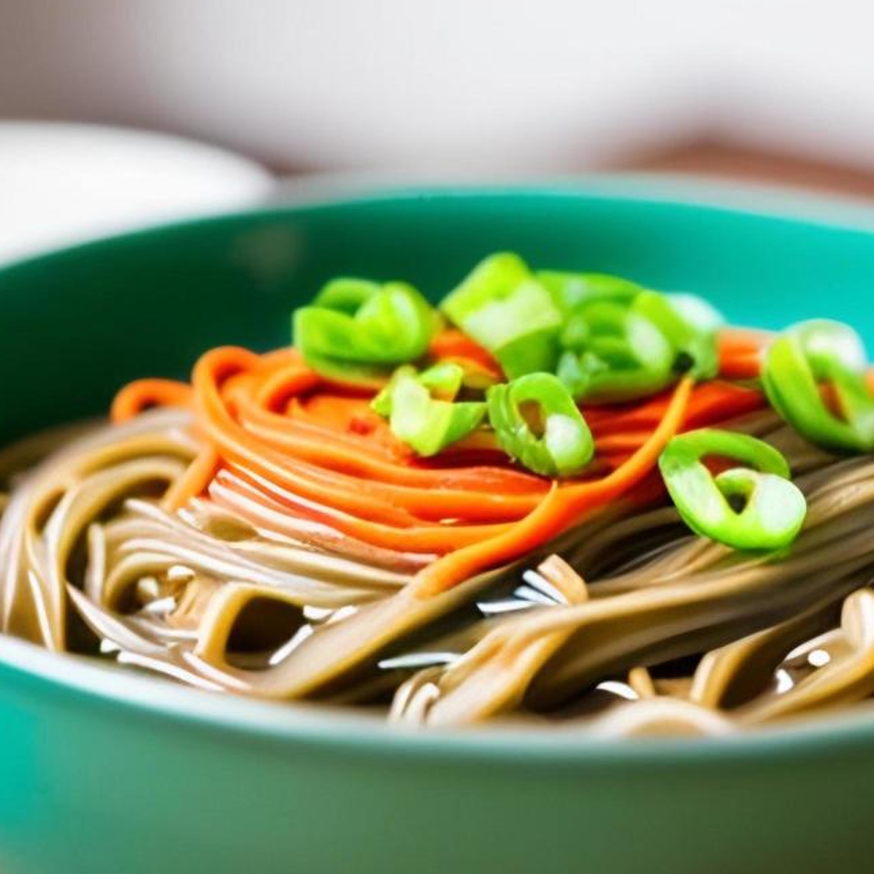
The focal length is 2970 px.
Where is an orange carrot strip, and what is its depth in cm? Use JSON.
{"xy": [555, 509], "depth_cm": 28.7}
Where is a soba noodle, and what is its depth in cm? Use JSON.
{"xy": [574, 604], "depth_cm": 28.4}
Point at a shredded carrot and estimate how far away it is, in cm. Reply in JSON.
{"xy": [447, 490], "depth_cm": 29.2}
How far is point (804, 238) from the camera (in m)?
0.36
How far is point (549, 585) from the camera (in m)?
0.29
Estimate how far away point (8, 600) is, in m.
0.30
